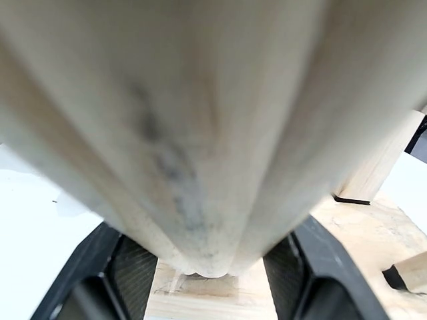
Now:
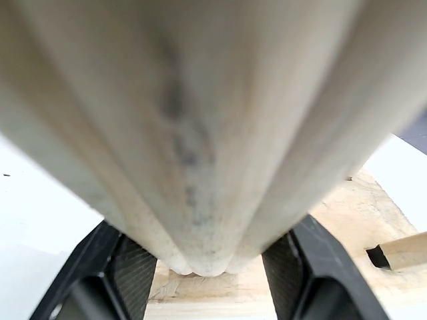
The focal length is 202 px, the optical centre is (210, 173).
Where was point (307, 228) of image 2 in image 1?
on the gripper
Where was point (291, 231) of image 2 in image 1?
on the gripper
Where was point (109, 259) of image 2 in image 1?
on the gripper
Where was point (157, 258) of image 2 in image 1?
on the gripper
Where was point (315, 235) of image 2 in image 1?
on the gripper
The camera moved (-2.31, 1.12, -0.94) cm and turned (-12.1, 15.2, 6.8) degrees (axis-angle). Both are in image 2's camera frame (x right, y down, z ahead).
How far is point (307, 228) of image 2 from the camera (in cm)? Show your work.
In image 1: it moves with the camera, so can't triangulate
Depth: about 6.4 cm
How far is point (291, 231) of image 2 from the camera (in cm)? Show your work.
In image 1: it moves with the camera, so can't triangulate
Depth: about 6.4 cm
